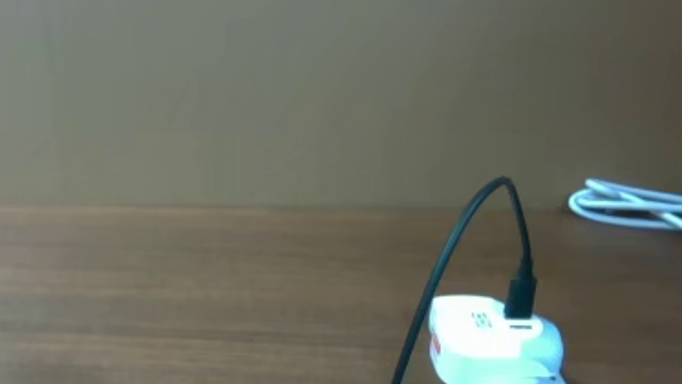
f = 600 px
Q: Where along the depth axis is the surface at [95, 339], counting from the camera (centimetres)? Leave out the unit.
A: 40.1
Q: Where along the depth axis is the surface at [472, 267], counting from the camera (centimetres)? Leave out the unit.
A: 54.0
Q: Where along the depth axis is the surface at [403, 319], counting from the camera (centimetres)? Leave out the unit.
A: 45.8
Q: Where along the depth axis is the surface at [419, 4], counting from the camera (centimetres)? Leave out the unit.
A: 57.8
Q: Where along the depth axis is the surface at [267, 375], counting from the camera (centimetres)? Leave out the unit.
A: 38.2
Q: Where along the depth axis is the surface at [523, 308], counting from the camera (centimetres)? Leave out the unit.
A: 36.1
